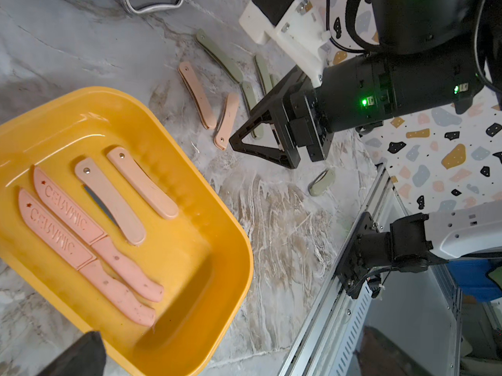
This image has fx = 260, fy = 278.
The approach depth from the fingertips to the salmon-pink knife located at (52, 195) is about 15.1 centimeters.
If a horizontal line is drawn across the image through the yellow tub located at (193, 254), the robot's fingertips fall below it.
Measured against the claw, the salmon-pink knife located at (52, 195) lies left.
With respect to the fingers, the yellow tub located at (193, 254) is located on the left.
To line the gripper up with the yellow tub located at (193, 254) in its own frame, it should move 4.6 centimeters to the left and 11.6 centimeters down.
